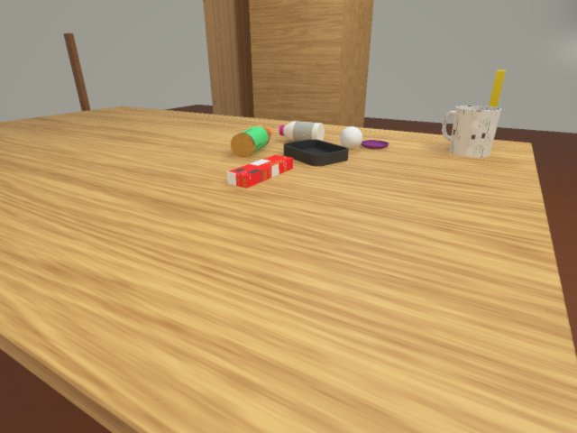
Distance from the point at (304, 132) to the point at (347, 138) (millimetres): 132
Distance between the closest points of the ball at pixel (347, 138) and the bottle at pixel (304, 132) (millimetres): 65
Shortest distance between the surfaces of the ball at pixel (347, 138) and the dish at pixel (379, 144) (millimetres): 9
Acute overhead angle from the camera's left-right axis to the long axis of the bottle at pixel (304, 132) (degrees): 27
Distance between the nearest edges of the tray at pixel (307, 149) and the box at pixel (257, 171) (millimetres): 46
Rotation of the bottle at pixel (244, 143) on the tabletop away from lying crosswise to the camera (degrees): 73
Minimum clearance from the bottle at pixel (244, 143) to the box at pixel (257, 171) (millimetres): 77
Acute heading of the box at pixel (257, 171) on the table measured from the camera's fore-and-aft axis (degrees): 35
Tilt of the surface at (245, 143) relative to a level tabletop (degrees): 89
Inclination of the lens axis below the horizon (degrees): 24
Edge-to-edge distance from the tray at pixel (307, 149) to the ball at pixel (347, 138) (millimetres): 41
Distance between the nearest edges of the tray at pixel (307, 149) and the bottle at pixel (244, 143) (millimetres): 56
